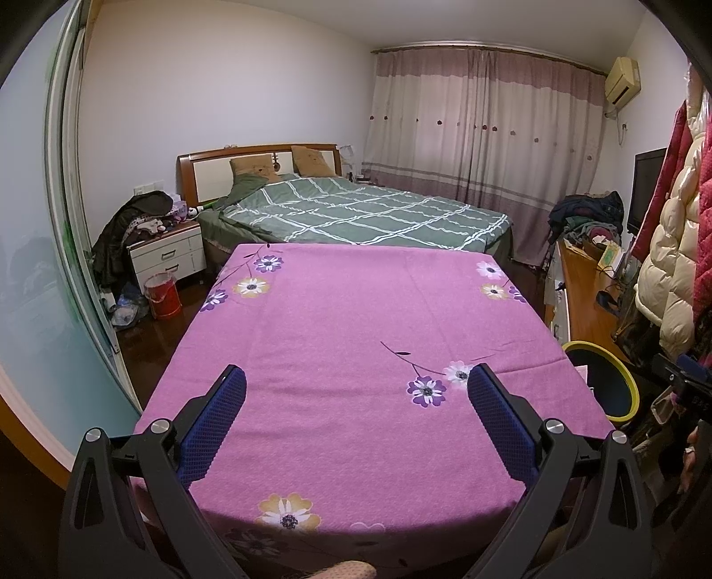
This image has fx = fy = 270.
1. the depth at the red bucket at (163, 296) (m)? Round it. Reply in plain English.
In camera coordinates, the red bucket at (163, 296) has a depth of 1.5 m.
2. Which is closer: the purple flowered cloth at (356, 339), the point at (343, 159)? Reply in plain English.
In the comparison between the purple flowered cloth at (356, 339) and the point at (343, 159), the closer to the camera is the purple flowered cloth at (356, 339).
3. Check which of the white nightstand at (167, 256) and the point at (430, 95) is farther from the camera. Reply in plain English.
Of the white nightstand at (167, 256) and the point at (430, 95), the one farther from the camera is the point at (430, 95).
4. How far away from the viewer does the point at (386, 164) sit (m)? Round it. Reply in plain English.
In this image, the depth of the point at (386, 164) is roughly 3.3 m.
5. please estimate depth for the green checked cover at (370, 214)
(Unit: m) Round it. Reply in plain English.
The distance from the camera to the green checked cover at (370, 214) is 1.7 m.
